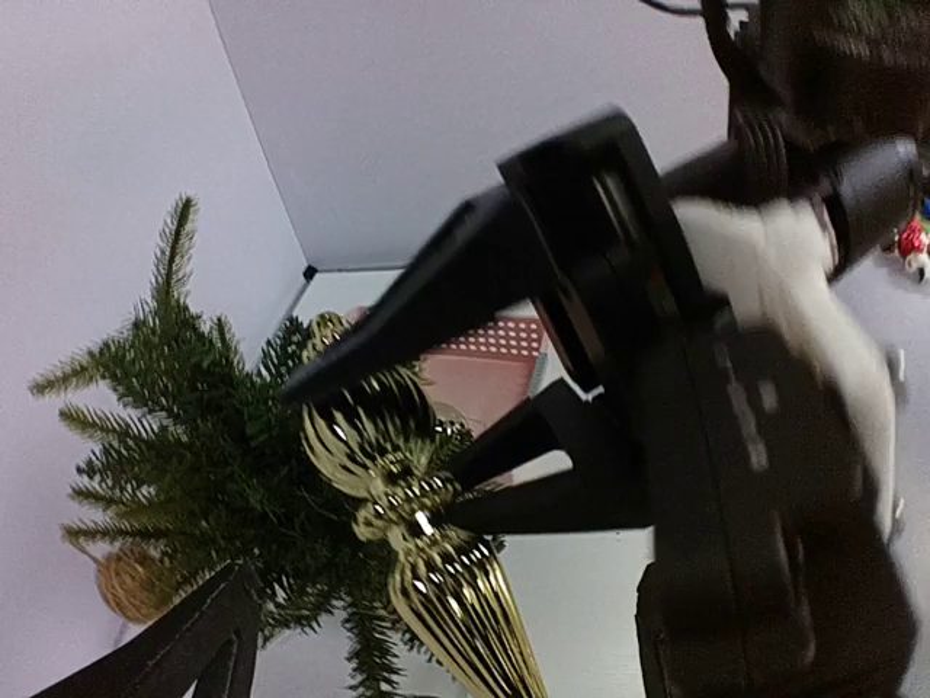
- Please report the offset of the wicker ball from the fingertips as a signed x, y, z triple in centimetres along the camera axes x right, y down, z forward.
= (-19.9, 9.0, 14.3)
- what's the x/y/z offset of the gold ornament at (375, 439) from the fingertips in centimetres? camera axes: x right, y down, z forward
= (-1.9, -2.7, 3.4)
